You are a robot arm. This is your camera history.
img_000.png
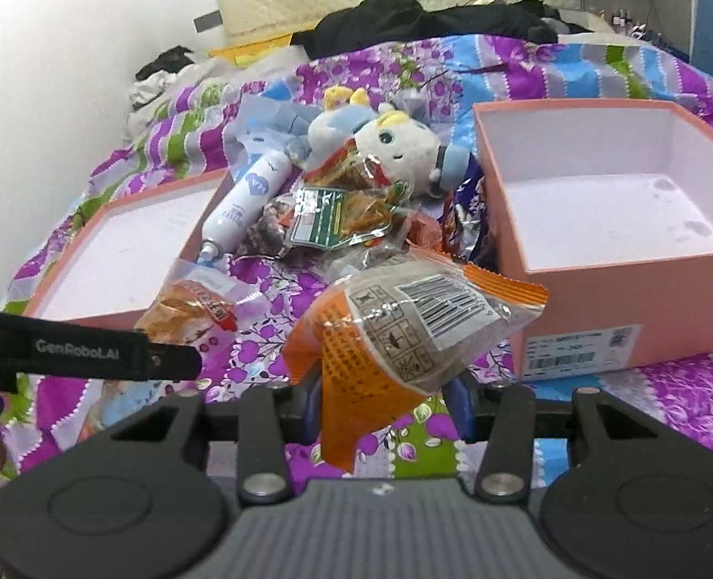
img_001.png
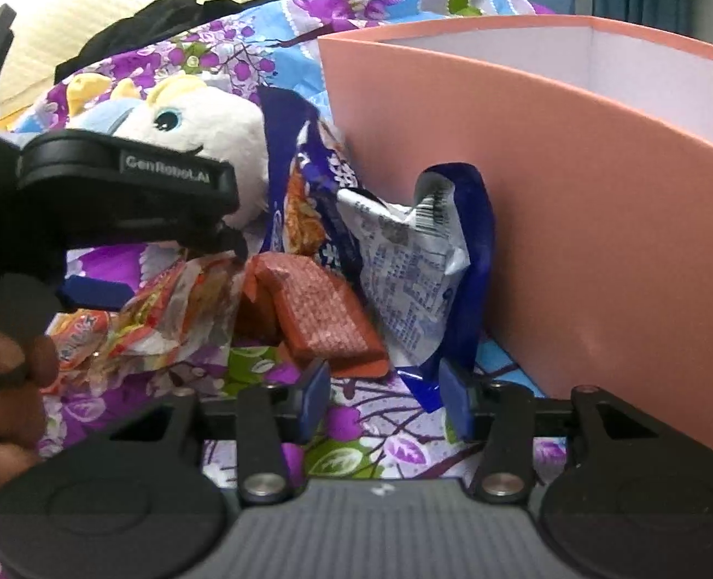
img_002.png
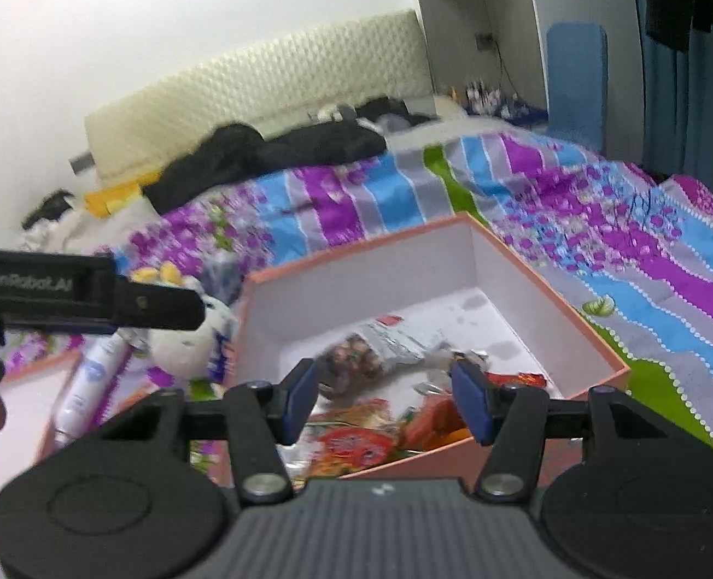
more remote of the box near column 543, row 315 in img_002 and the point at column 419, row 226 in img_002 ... The point at column 419, row 226 in img_002.
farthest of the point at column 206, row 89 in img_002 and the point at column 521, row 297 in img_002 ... The point at column 206, row 89 in img_002.
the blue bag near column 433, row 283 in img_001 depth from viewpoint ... 5 inches.
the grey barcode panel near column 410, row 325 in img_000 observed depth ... 5 inches.
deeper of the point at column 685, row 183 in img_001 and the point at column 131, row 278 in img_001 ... The point at column 131, row 278 in img_001.
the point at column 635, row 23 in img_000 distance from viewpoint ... 55 inches.
